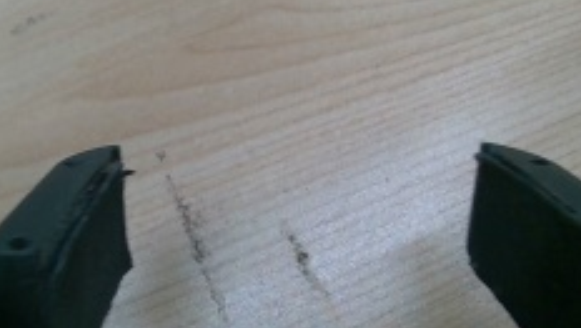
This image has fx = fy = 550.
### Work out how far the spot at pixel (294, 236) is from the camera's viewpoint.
12.8cm

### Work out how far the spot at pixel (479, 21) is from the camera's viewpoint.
15.0cm

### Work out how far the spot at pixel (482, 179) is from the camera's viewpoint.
9.7cm

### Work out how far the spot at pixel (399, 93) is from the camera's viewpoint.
14.2cm

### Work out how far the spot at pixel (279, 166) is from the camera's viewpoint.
13.4cm

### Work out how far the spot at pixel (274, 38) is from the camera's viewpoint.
14.7cm

